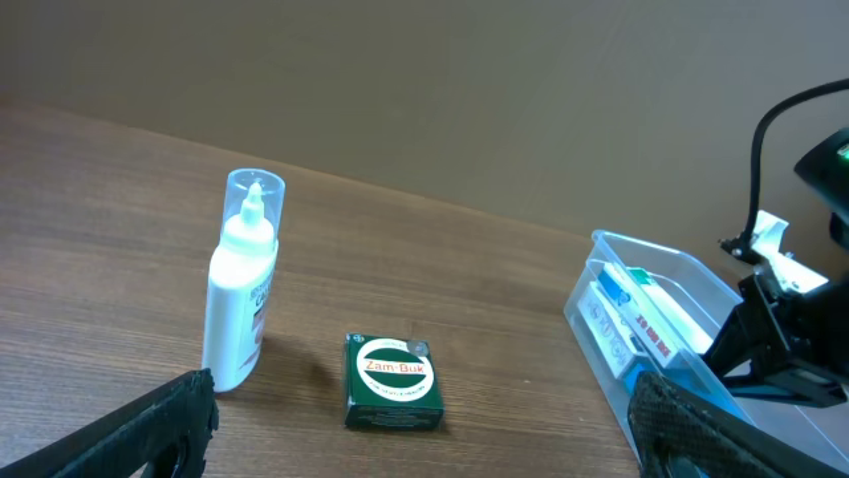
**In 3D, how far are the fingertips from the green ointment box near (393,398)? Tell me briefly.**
About 7.8 inches straight-line.

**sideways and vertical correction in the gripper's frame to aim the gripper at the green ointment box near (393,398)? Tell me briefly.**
You'd move 0.8 inches to the left and 5.6 inches down.

